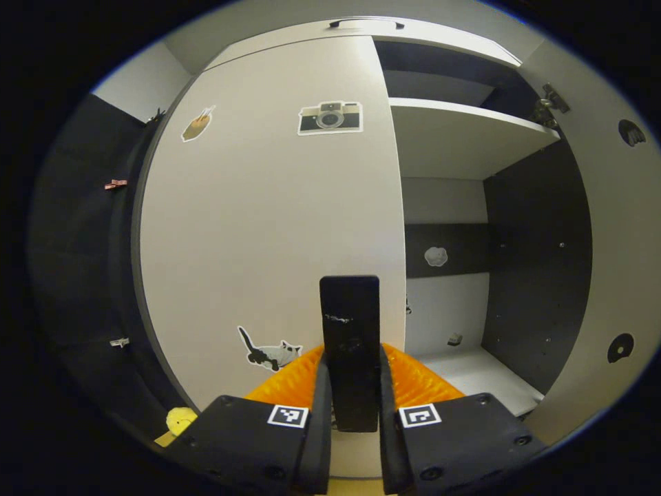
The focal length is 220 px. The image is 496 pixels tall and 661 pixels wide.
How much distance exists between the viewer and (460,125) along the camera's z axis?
0.625 feet

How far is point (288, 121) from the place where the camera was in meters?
0.147

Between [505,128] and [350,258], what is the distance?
0.265 meters

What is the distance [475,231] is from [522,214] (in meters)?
0.139

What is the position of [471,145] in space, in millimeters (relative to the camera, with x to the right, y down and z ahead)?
(197, -170, 235)

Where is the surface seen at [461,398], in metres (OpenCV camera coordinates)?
(0.049, 0.067, 0.055)

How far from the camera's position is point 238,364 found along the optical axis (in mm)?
157

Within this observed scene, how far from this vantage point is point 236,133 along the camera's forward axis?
0.508 ft

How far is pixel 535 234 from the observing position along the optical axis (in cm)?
23.2

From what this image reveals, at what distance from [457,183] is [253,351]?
0.493 meters

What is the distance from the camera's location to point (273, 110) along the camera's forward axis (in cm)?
15.0

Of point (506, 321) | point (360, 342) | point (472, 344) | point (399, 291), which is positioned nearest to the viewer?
point (360, 342)

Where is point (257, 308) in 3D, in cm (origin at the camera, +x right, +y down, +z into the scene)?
(-5.4, 5.0, 15.1)

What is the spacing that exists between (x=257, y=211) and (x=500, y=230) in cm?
43.5

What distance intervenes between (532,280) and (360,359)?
33.8cm

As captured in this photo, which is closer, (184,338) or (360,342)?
(360,342)

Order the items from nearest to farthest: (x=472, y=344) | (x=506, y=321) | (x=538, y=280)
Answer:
(x=538, y=280) → (x=506, y=321) → (x=472, y=344)

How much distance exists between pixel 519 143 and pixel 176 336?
0.499 m

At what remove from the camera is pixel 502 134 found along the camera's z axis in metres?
0.182

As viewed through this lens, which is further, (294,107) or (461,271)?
(461,271)

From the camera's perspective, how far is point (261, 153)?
0.492ft

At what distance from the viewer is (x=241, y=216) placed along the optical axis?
5.98 inches

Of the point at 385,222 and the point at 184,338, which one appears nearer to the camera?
the point at 385,222
